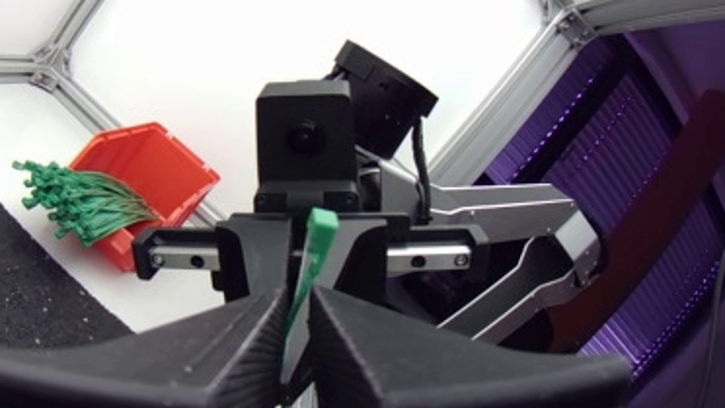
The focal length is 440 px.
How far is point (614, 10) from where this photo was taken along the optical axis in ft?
1.92

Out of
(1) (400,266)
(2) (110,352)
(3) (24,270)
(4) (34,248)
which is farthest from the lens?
(4) (34,248)

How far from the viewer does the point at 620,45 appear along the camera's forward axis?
239.3cm

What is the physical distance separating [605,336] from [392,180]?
3463 millimetres

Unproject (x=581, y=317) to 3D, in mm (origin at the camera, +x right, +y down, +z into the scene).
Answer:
(1202, 616, 2140)

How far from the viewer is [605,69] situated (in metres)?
2.42

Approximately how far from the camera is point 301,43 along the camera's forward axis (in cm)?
72.8

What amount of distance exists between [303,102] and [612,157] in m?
2.96

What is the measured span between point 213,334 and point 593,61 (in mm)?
3019

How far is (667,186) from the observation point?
2.18 meters

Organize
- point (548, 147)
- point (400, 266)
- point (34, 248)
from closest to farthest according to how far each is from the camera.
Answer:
point (400, 266), point (34, 248), point (548, 147)

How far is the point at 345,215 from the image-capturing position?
191 millimetres

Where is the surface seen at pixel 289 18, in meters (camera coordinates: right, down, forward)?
(-0.121, -0.322, 0.714)

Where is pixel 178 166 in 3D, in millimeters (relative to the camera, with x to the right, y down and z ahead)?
(-285, -56, 642)

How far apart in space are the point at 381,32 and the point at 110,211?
532 mm

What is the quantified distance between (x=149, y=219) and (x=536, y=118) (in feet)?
8.20

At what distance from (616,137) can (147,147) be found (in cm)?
283.4

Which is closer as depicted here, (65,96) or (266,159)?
(266,159)

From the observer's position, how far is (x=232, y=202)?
794 millimetres

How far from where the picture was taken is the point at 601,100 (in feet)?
7.85

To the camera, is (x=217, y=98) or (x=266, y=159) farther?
(x=217, y=98)

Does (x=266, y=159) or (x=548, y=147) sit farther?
(x=548, y=147)

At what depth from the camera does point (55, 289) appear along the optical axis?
0.37 meters
